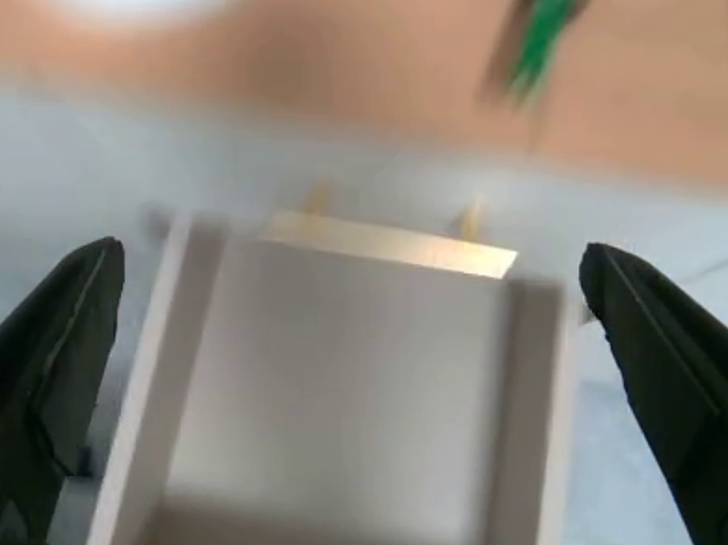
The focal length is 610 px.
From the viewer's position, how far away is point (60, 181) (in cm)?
35.2

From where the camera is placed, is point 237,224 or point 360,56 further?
point 237,224

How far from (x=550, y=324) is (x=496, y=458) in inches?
6.09

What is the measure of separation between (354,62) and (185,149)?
97 mm

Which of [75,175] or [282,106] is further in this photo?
[75,175]

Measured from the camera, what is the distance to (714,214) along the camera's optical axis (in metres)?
0.282

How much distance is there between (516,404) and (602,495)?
447mm

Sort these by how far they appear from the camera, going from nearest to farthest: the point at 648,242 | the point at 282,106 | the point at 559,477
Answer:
the point at 282,106, the point at 648,242, the point at 559,477

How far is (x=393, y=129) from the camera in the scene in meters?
0.236

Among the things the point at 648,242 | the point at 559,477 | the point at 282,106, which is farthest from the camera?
the point at 559,477

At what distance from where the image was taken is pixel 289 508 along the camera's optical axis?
0.587 meters

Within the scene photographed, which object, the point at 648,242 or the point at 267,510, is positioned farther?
the point at 267,510

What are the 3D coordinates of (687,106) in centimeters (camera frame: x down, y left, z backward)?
(-6.4, -12.4, -24.4)

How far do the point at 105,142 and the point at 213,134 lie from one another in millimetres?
64

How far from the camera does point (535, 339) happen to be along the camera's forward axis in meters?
0.571

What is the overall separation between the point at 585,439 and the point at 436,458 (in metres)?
0.433

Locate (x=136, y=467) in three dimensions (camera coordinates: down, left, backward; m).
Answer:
(0.165, 0.192, -0.498)

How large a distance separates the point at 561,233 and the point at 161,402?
0.380 m

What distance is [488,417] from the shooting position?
61.9 centimetres

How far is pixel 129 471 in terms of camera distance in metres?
0.484

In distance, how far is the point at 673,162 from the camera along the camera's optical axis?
0.240 meters

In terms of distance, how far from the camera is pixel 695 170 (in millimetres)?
240

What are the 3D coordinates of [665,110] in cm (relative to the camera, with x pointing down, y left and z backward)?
(-6.2, -11.5, -24.4)
